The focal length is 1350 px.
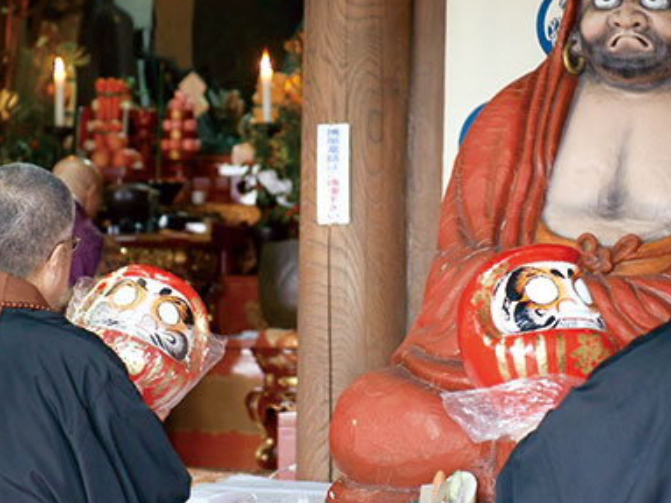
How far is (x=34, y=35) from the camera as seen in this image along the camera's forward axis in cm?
807

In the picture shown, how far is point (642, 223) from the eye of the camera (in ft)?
11.0

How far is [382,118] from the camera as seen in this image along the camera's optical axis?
384cm

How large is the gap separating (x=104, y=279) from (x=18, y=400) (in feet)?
2.83

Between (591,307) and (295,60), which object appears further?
(295,60)

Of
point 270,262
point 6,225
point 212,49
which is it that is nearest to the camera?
point 6,225

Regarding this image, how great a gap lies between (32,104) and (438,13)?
4.29 m

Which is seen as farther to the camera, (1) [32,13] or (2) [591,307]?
(1) [32,13]

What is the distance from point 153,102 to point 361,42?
13.8 feet

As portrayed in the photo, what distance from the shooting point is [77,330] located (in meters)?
2.02

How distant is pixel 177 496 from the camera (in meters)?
2.10

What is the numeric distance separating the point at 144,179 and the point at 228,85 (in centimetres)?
80

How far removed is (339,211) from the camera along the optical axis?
3.80m

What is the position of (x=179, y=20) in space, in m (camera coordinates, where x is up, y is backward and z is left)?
(1.36, -7.92, 0.92)

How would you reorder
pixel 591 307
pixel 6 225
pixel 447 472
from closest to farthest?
pixel 6 225 → pixel 591 307 → pixel 447 472

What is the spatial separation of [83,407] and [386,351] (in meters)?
1.92

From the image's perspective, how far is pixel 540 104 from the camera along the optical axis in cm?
351

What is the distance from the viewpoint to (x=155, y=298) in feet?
8.85

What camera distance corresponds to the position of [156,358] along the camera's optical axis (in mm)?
2626

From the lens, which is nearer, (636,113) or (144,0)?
(636,113)

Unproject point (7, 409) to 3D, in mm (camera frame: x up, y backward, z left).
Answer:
(-229, -1955, 475)

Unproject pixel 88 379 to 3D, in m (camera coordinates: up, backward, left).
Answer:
(-0.19, -1.97, 0.36)

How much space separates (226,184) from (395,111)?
3581 millimetres
